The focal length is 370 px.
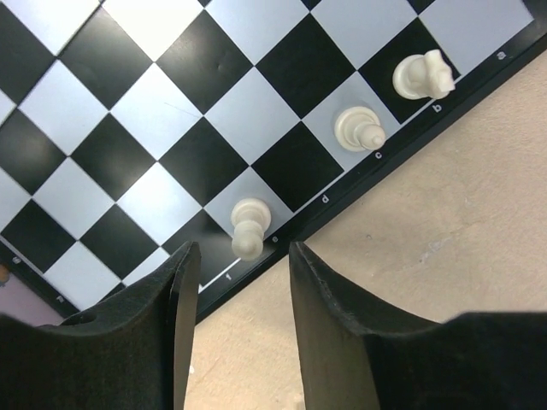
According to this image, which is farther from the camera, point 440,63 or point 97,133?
point 97,133

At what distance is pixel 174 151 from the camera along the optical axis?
0.570 feet

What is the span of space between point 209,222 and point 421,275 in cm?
12.1

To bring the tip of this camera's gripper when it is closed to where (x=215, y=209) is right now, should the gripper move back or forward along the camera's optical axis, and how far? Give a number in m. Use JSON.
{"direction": "forward", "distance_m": 0.033}

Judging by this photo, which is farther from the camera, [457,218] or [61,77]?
[457,218]

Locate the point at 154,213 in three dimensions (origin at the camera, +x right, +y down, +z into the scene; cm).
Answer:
(-6.0, 0.4, 18.3)

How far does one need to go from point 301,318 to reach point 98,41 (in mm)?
144

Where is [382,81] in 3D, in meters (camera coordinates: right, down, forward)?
(0.047, -0.054, 0.165)

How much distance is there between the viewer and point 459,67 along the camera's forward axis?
0.16 m

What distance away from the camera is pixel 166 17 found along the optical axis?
15.7 cm

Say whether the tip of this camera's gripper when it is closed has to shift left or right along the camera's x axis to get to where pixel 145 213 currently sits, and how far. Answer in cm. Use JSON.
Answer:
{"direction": "left", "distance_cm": 5.2}

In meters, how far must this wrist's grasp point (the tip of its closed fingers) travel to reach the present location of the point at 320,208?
0.05

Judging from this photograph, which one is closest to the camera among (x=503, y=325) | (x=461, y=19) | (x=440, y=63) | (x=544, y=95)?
(x=503, y=325)

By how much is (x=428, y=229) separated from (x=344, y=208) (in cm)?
5.3

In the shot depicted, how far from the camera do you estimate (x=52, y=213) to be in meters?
0.18

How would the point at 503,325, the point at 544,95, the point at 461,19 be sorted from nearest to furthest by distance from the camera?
the point at 503,325, the point at 461,19, the point at 544,95

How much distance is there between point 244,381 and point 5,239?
0.16m

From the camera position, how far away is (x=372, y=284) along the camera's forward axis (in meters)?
0.21

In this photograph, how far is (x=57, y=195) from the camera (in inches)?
7.10

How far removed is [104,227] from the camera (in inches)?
7.30

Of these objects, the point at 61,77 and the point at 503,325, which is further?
the point at 61,77

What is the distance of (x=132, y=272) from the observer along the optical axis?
0.632 feet

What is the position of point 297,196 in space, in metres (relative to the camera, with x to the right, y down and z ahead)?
(0.011, -0.004, 0.180)

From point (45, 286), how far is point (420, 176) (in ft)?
0.69

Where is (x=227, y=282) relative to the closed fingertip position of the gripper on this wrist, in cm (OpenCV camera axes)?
(-1.2, 2.3, 4.5)

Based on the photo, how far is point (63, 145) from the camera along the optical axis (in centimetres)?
17.3

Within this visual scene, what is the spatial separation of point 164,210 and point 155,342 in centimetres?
11.4
